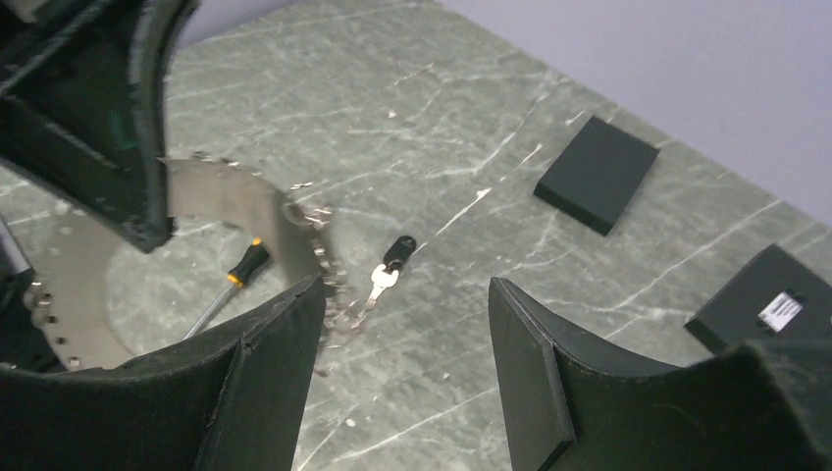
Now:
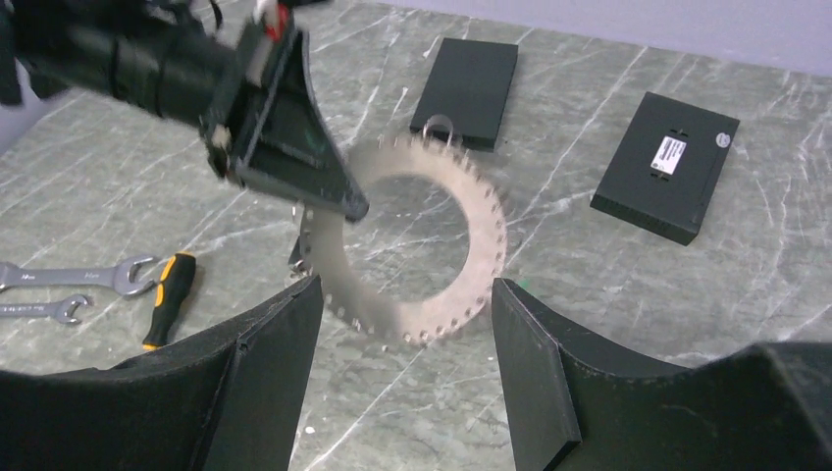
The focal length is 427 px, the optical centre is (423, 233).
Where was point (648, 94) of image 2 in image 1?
[773, 246]
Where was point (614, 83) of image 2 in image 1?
[739, 221]
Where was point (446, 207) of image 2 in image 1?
[546, 269]
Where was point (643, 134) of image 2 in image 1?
[757, 282]
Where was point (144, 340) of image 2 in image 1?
[231, 271]
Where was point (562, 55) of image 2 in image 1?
[696, 175]
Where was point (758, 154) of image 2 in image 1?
out of view
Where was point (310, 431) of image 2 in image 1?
[351, 424]
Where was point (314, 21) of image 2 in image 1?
[475, 52]
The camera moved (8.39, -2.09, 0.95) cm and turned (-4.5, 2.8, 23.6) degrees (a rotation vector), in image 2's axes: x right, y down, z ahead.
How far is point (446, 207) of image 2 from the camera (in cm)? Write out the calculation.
Match in image 1: (546, 269)
Lens distortion: small
Without the rotation = (546, 269) rotated by (4.5, -2.8, -23.6) degrees = (522, 189)
Parallax in x = 522 - 446 = 76 px
Pixels from centre = 522 - 423 = 99 px
Depth = (focal length * move right - pixels from centre * move ahead) / parallax = (427 * 8.39 - 99 * 0.95) / 76 = (3582.53 - 94.05) / 76 = 3488.48 / 76 = 45.9 cm
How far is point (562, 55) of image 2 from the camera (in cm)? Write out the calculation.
Match in image 1: (696, 175)
Lens distortion: small
Without the rotation = (696, 175) rotated by (4.5, -2.8, -23.6) degrees = (622, 43)
Parallax in x = 622 - 562 = 60 px
Pixels from centre = 622 - 423 = 199 px
Depth = (focal length * move right - pixels from centre * move ahead) / parallax = (427 * 8.39 - 199 * 0.95) / 60 = (3582.53 - 189.05) / 60 = 3393.48 / 60 = 56.6 cm
